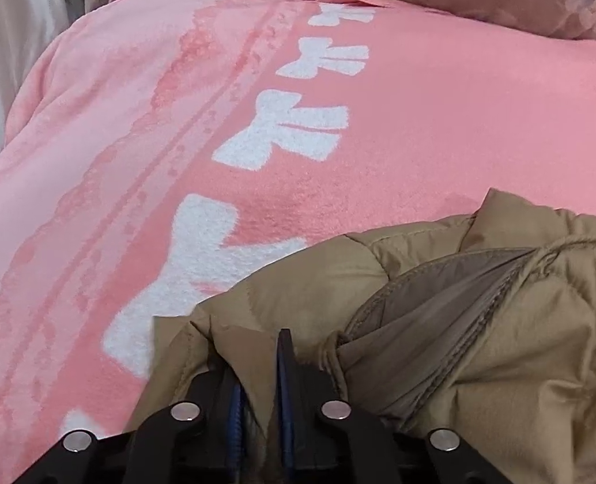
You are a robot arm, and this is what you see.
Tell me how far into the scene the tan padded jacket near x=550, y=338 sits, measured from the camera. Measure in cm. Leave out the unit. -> 10.7
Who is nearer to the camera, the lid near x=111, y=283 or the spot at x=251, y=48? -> Not in frame.
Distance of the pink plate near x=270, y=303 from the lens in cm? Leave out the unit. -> Pink plate not visible.
